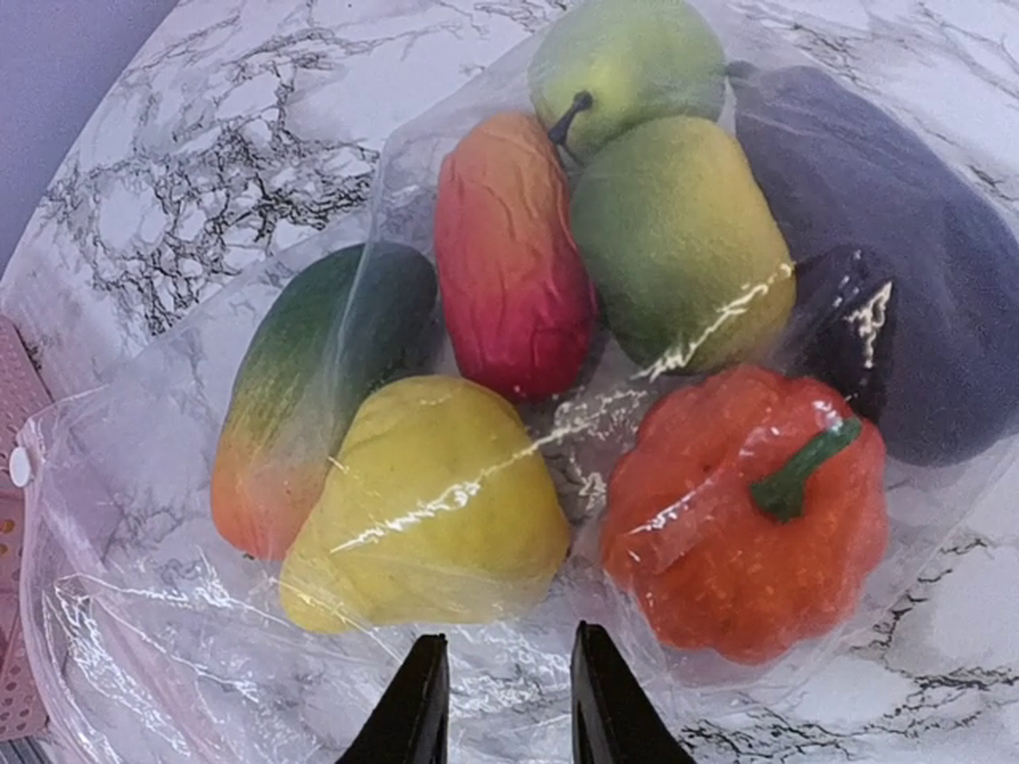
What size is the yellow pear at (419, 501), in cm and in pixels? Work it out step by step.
Actual size ≈ 6.6 cm
Opposite edges: (412, 378), (427, 623)
Size in the image = √((427 - 412)² + (623 - 378)²) = 245 px
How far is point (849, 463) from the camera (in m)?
0.109
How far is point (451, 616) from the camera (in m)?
0.135
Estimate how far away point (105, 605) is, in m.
0.225
